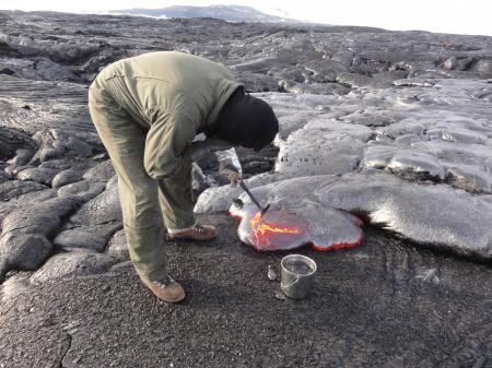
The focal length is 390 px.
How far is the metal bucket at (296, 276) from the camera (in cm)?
275.4
